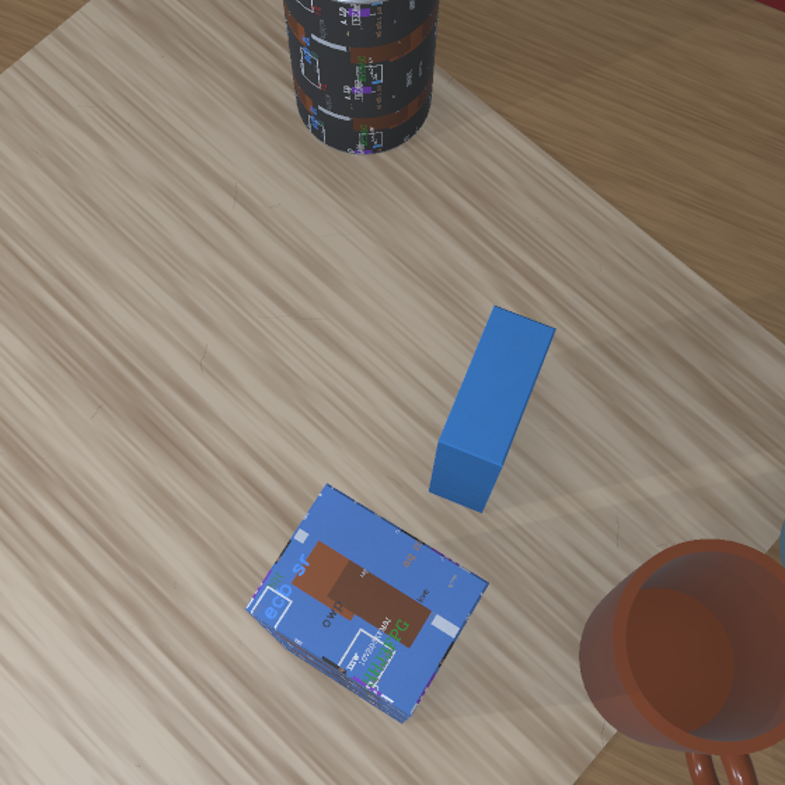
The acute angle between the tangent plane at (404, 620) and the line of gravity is 90 deg.
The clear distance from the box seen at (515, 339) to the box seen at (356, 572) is 4.5cm.
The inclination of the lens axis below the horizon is 72 deg.
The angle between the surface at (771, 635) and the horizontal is 88 deg.
